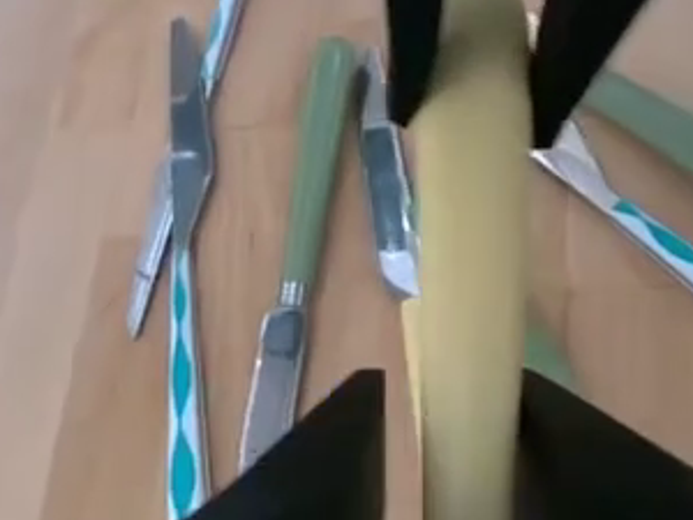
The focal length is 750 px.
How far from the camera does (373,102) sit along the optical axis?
283mm

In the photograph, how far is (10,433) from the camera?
0.297 m

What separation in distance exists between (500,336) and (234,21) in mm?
267

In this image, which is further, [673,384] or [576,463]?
[673,384]

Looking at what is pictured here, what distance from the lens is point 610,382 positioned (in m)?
0.218

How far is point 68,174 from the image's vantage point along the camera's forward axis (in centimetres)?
33.5

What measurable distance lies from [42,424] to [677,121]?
0.254 m

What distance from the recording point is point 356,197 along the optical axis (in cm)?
27.4

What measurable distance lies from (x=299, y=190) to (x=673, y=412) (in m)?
0.148

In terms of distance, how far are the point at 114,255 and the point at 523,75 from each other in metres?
0.231

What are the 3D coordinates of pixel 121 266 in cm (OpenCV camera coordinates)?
(-9.0, 0.3, 30.5)

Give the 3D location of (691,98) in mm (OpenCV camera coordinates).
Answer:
(111, -52, 239)

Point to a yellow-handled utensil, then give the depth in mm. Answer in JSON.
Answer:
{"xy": [465, 278], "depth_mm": 94}

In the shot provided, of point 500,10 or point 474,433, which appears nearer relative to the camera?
point 474,433

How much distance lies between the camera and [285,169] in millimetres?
290

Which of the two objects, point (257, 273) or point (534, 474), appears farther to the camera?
point (257, 273)

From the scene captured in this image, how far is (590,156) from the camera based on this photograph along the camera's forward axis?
0.242 metres

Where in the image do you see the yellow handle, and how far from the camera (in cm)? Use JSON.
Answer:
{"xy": [465, 454], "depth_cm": 8.9}

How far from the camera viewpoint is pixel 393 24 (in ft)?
0.355
